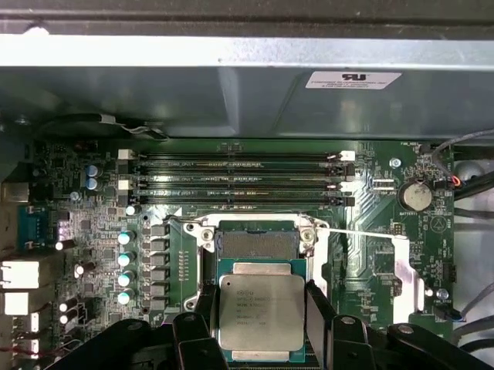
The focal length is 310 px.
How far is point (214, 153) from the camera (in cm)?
21.8
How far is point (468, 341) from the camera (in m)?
0.229
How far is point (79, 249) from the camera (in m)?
0.218
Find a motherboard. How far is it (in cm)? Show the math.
Location: (129, 223)
Edge pixels: (15, 251), (452, 255)
Size in pixels = √((452 − 15)² + (255 − 251)²) = 437 px
Actual size ≈ 30.6 cm
Depth = focal length × actual size / size in pixels = 310 × 30.6 / 437 = 21.7 cm
